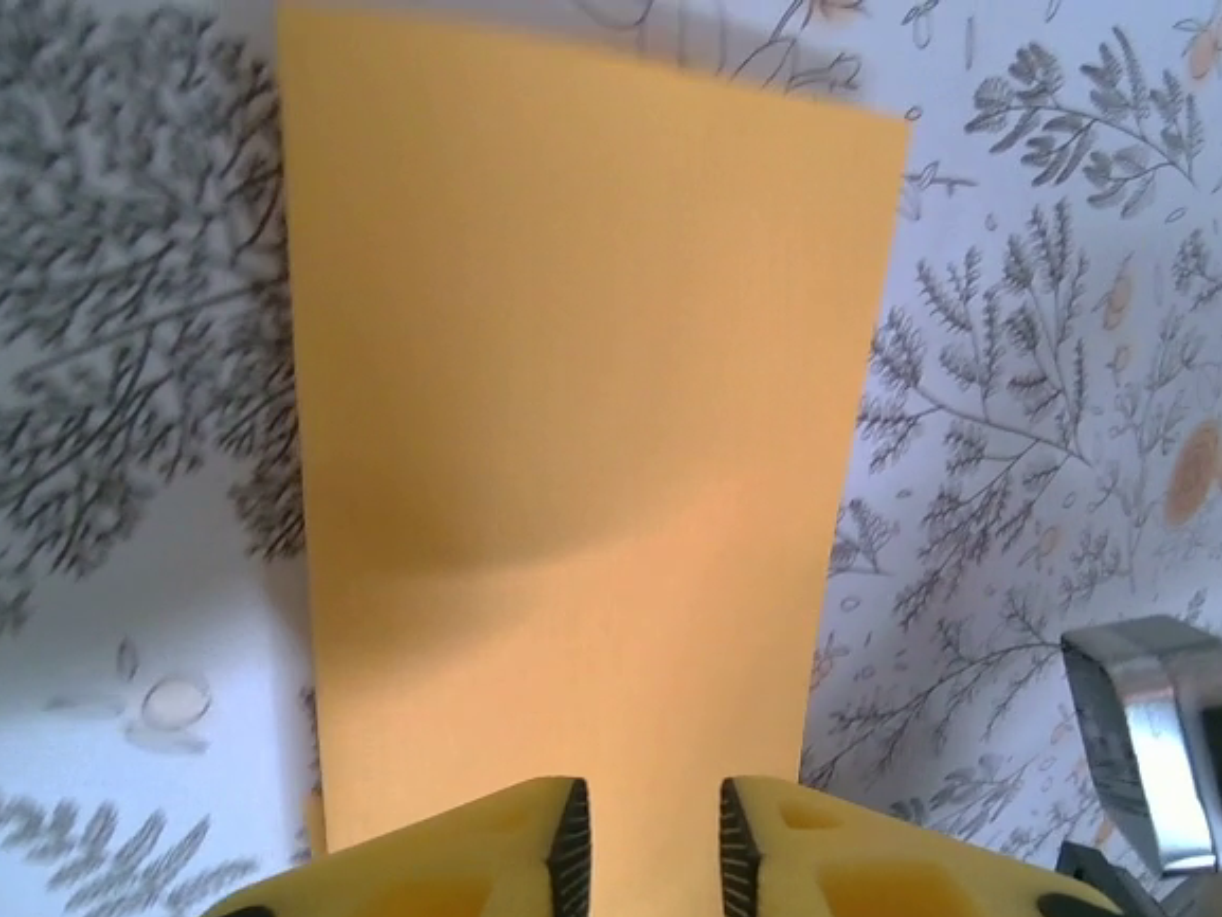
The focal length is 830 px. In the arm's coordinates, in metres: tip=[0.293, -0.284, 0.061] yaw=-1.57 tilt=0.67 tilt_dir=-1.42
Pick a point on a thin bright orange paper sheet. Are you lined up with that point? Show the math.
Thin bright orange paper sheet: at (587, 276)
Where the gripper would land, going straight down: (483, 662)
Error right in the image ≈ 0.020 m
Error up in the image ≈ 0.056 m
Image right, in the arm's axes = (cos(yaw), sin(yaw)) = (cos(-1.57), sin(-1.57)) = (0.001, -1.000)
Image up, in the arm's axes = (-sin(yaw), cos(yaw)) = (1.000, 0.001)
Move = error right · image right + error up · image up = 0.020 · (0.001, -1.000) + 0.056 · (1.000, 0.001) = (0.056, -0.020) m
New position = tip + move = (0.293, -0.284) + (0.056, -0.020) = (0.349, -0.304) m
Distance to move = √(0.056² + (-0.020)²) = 0.059 m
Lined up (within 0.02 m)? 0.059 ≥ 0.02, so no
